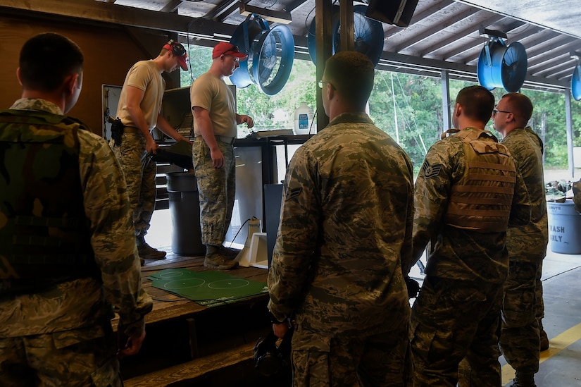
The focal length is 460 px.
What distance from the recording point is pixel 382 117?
9977mm

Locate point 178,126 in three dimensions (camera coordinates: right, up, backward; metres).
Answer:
(-1.23, 0.74, -5.11)

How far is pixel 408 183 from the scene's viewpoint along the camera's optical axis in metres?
1.77

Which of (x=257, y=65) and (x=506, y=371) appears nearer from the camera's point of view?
(x=506, y=371)

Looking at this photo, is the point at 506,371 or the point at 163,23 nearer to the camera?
the point at 506,371

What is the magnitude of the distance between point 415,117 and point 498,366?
28.1 ft

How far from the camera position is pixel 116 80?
207 inches

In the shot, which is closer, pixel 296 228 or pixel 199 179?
pixel 296 228

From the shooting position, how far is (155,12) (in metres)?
5.15

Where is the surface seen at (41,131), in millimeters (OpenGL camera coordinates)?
(-786, 196, -1468)

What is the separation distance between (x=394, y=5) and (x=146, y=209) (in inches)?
102

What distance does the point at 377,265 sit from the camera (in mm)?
1661

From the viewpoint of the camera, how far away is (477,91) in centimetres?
247

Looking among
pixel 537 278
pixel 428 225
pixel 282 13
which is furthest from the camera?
pixel 282 13

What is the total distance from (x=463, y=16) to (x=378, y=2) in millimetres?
3628

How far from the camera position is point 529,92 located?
47.1 ft

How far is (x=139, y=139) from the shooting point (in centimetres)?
378

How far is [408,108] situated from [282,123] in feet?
10.5

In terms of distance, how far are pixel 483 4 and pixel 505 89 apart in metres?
2.85

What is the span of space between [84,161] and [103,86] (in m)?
4.05

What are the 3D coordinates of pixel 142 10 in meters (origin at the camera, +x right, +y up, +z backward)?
(-1.61, 1.98, -5.05)

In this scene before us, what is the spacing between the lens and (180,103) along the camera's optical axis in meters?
5.17

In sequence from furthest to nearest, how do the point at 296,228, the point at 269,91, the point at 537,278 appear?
the point at 269,91 > the point at 537,278 > the point at 296,228
